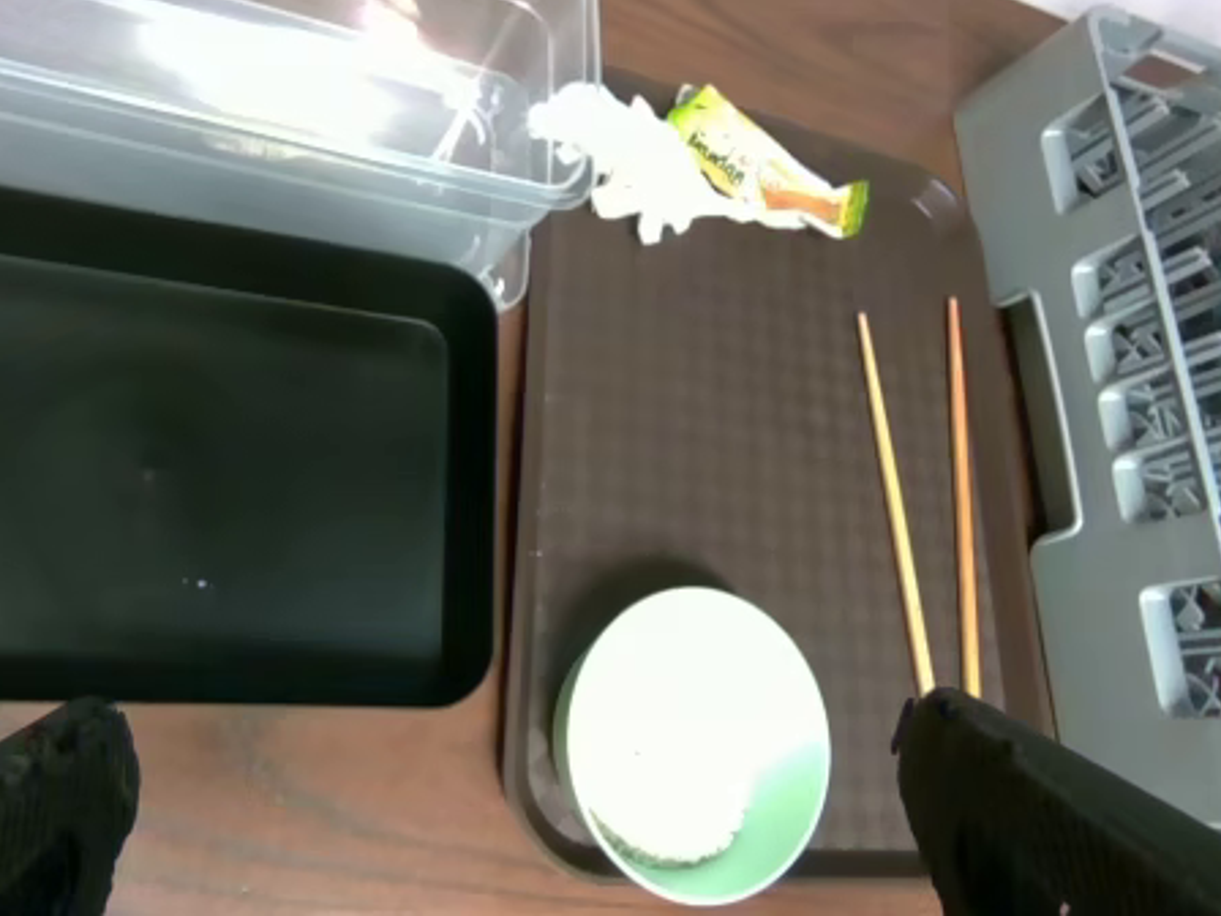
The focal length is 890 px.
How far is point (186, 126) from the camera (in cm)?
30.2
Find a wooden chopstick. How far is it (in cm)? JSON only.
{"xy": [876, 399], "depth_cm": 50.0}
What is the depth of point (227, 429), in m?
0.372
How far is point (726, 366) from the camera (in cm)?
47.2
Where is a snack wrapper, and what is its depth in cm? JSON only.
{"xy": [750, 167], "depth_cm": 50.0}
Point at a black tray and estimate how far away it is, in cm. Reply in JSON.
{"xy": [83, 464], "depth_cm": 34.9}
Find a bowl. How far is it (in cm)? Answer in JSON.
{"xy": [688, 726], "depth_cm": 38.6}
